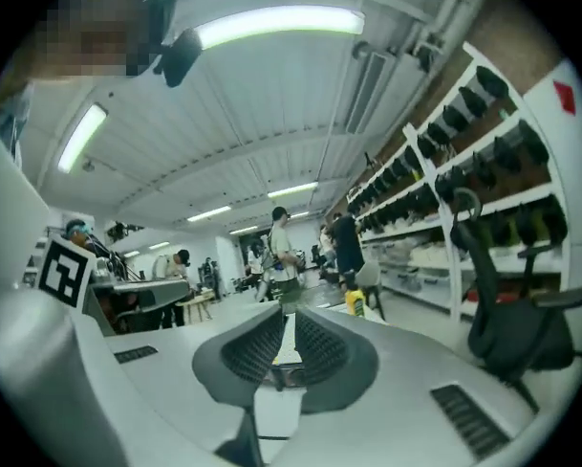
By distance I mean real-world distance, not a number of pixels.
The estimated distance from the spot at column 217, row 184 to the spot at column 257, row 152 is 147.0 centimeters.
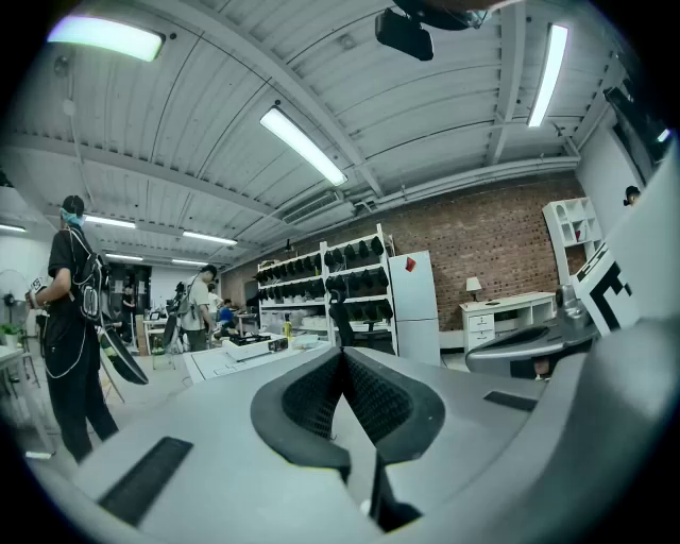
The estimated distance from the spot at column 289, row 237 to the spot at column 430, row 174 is 360.8 centimeters.
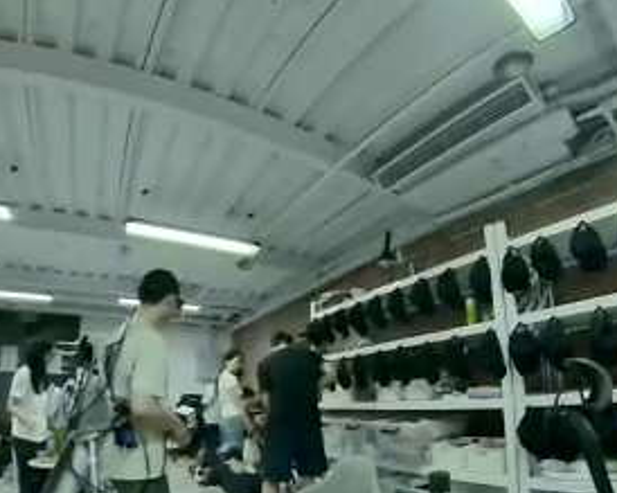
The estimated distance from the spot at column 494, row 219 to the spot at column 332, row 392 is 214.0 centimeters.
